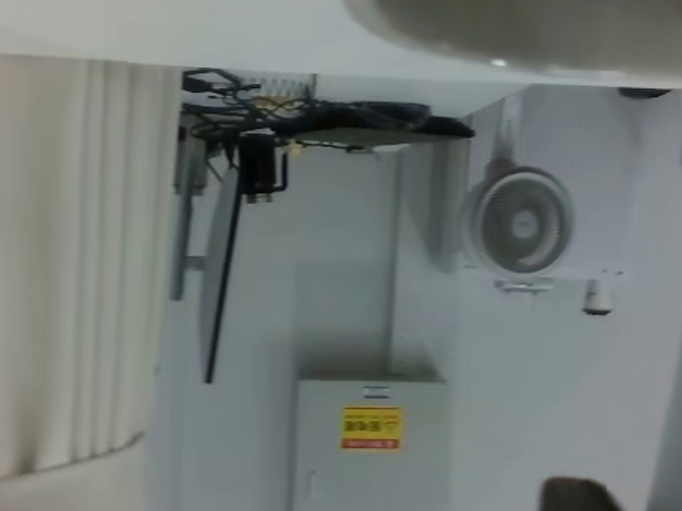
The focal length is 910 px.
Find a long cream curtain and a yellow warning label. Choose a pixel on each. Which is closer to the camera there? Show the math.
Long cream curtain: pixel (35, 301), depth ≈ 61.9 cm
Yellow warning label: pixel (370, 427), depth ≈ 212.6 cm
Comparison: 61.9 < 212.6
Answer: long cream curtain
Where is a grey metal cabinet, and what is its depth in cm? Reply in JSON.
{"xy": [367, 483], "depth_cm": 214.3}
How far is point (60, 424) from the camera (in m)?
0.640
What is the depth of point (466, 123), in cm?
127.8
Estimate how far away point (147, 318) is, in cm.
69.3
